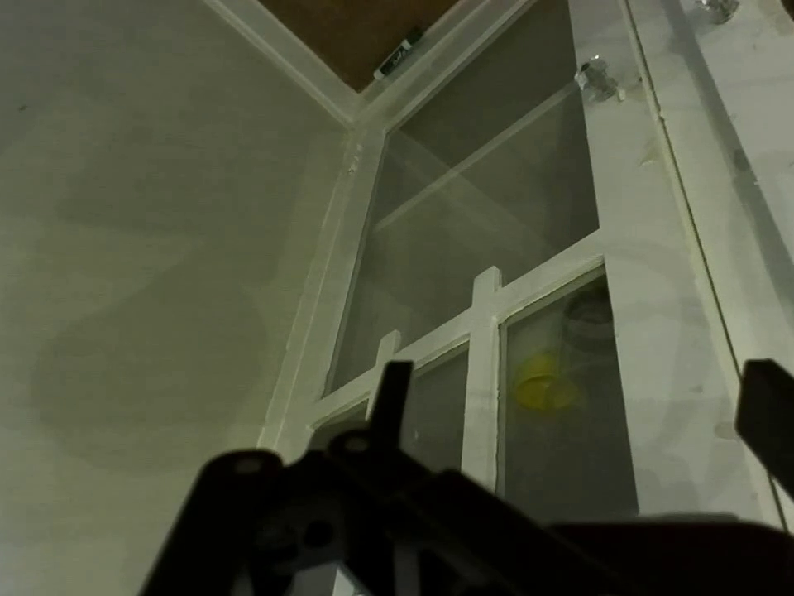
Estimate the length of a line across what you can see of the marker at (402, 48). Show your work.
Actual span ≈ 11.9 cm
Endpoints: (376, 80), (419, 30)
Apparent span = √((419 − 376)² + (80 − 30)²) = 66 px
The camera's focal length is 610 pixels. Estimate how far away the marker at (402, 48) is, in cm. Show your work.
Depth = focal length × actual span / apparent span = 610 × 11.9 / 66 = 110.0 cm
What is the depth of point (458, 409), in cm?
48.3
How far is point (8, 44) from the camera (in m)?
0.664
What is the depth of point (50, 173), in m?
0.637
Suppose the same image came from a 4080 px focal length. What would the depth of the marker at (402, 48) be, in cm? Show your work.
Depth = focal length × actual span / apparent span = 4080 × 11.9 / 66 = 735.6 cm
